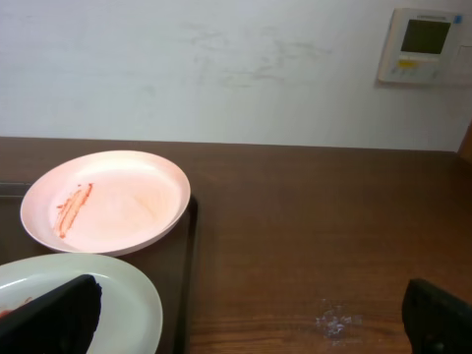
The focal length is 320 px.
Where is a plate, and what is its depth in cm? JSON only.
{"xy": [105, 205], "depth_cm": 39.5}
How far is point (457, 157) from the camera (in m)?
0.670
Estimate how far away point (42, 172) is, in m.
0.474
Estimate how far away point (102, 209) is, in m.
0.388
